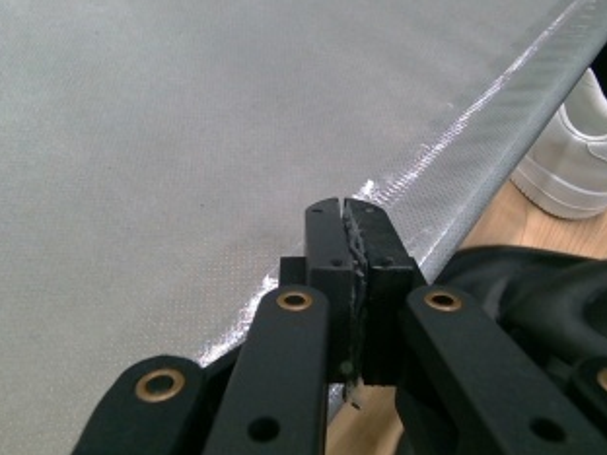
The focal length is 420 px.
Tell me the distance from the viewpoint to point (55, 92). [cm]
17.6 centimetres or so.

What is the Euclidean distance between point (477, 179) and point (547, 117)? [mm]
About 60 millimetres apart.

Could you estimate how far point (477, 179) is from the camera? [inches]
Somewhere near 5.0 inches.

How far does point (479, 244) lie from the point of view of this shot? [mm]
Around 375 millimetres.

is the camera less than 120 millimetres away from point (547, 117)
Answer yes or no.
no

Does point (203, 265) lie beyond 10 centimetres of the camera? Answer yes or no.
yes

